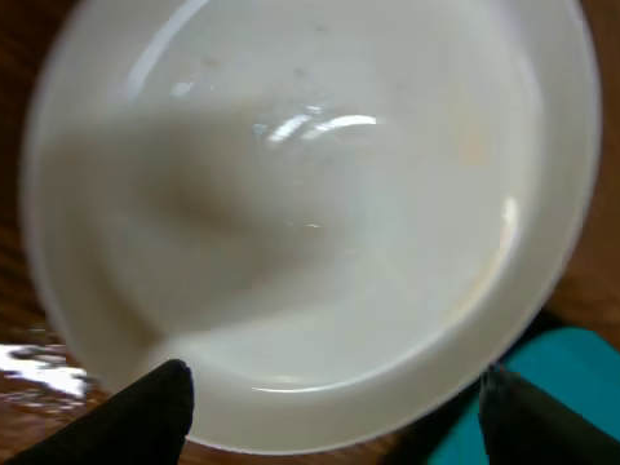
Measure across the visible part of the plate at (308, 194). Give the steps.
True span: about 20.0 cm
Opposite edges: (23, 227), (580, 227)
Span in the image = 580 - 23 = 557 px
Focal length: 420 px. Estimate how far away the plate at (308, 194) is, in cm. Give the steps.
Distance from the camera = focal length * true span / span in the image = 420 * 20.0 / 557 = 15.1 cm
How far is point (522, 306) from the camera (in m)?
0.182
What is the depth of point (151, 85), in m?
0.126
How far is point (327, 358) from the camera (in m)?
0.178
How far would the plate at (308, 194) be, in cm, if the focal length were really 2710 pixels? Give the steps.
Distance from the camera = focal length * true span / span in the image = 2710 * 20.0 / 557 = 97.3 cm
